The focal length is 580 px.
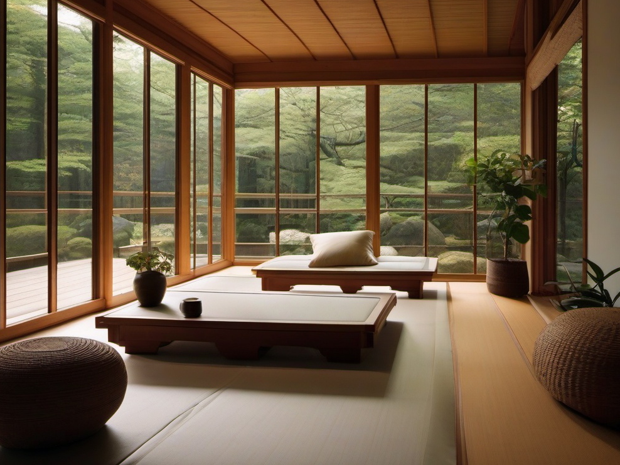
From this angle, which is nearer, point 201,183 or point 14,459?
point 14,459

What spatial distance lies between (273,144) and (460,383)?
5.24 metres

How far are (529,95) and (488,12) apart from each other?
52.3 inches

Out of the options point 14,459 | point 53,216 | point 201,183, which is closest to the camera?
point 14,459

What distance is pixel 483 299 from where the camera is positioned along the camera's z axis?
5.59 m

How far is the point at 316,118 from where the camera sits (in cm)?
752

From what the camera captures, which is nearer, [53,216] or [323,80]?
[53,216]

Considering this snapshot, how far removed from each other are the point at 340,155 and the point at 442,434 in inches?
217

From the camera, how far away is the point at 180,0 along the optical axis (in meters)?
5.26

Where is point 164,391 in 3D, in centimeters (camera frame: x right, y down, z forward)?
(-69, 76, 276)

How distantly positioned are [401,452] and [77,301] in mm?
3313

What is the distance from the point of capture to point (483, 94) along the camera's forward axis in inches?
276

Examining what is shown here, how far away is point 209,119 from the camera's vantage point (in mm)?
7181

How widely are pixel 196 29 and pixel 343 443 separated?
17.0 ft

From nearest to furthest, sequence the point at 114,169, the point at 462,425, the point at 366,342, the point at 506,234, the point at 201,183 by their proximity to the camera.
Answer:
the point at 462,425 → the point at 366,342 → the point at 114,169 → the point at 506,234 → the point at 201,183

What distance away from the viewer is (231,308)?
3712 mm

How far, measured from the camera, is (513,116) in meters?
6.94

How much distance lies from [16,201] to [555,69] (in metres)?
4.64

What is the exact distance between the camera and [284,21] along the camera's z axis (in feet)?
19.3

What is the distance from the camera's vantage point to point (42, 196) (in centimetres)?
406

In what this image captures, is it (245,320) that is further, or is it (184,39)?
(184,39)

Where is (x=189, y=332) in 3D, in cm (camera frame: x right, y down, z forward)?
(-71, 58, 339)

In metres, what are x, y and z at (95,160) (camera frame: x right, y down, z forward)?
(-1.73, -0.58, 4.69)
